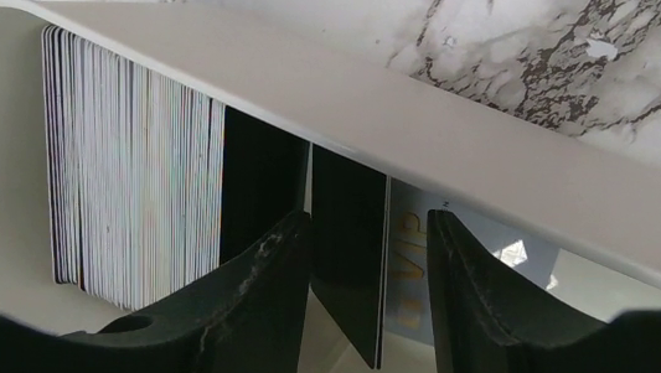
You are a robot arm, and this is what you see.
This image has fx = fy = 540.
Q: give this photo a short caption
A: a gripper reaching for cards in a white box.
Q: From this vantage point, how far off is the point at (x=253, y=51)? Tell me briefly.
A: About 151 mm.
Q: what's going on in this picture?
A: a black two-fingered gripper is reaching into a white container that holds a tight stack of cards, some dark cards and a grey card with gold lettering, on a marbled surface.
